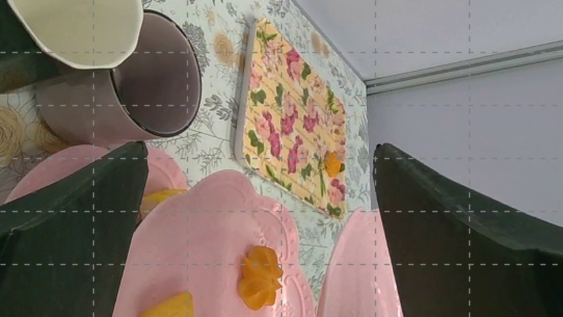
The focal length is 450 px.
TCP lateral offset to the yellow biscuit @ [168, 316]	Left 5 centimeters
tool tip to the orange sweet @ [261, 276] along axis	2 centimeters
